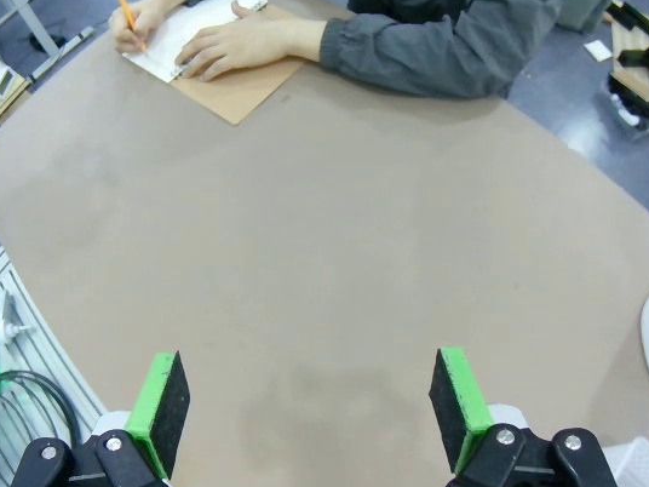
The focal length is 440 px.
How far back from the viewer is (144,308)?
0.445 meters

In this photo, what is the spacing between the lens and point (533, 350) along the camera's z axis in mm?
406

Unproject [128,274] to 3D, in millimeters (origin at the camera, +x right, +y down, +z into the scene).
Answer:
(-220, 35, 462)

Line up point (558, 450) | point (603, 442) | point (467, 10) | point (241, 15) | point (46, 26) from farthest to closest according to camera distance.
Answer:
point (46, 26), point (241, 15), point (467, 10), point (603, 442), point (558, 450)

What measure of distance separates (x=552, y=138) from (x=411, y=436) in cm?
39.5

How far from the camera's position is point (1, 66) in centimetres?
134.0

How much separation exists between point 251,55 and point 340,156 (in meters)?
0.186

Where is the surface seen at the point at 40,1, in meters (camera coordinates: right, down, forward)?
(-1.874, -1.599, 2.160)

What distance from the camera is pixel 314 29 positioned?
513mm

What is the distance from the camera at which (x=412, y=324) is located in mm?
425

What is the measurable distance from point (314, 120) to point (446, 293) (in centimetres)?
25.7

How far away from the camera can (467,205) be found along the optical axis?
47.0cm

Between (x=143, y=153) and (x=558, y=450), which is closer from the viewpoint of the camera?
(x=558, y=450)

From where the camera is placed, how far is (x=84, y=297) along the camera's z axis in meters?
0.454

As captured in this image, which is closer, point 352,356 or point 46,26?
point 352,356

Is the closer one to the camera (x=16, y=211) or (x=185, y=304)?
(x=185, y=304)

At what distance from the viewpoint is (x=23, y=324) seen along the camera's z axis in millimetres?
598

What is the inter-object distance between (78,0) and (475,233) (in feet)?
8.970

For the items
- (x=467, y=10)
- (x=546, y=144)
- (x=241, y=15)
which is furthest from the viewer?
(x=241, y=15)

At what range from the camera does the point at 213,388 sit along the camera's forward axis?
0.411 meters

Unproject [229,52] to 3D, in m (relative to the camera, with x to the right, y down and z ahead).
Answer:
(-0.124, -0.250, 0.532)

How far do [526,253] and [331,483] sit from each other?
31.0cm

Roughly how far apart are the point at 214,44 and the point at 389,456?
53.4 cm
